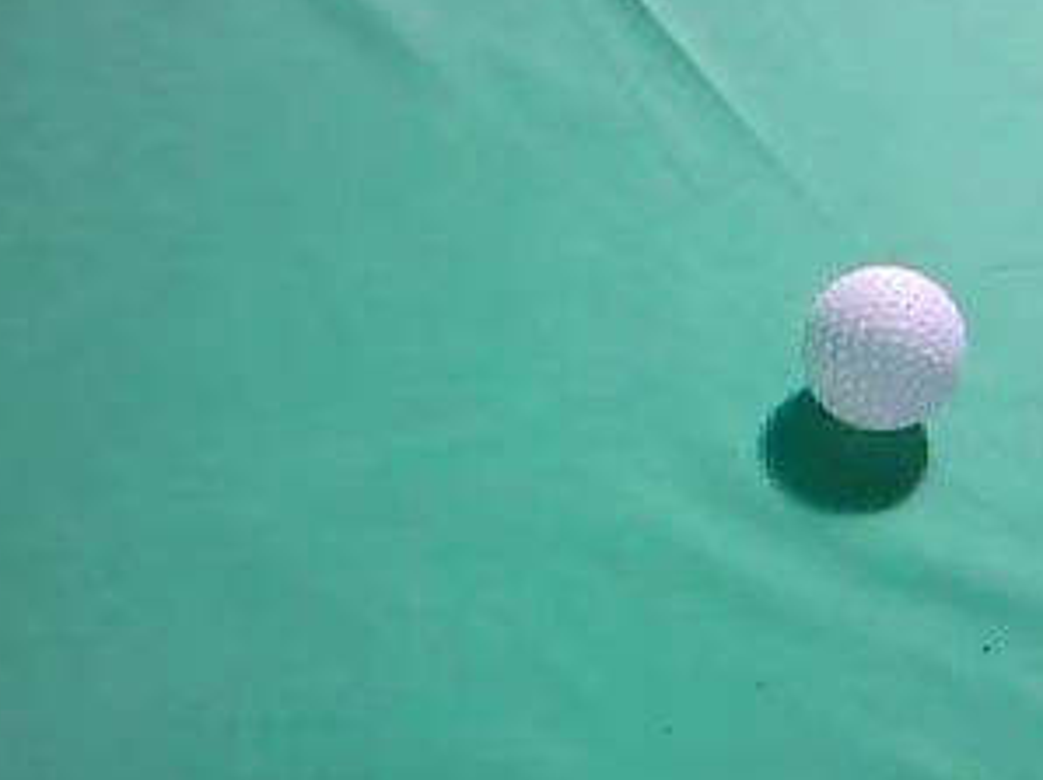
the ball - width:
0.039 meters.
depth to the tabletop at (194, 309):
0.446 meters.
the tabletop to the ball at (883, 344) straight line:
0.177 meters.
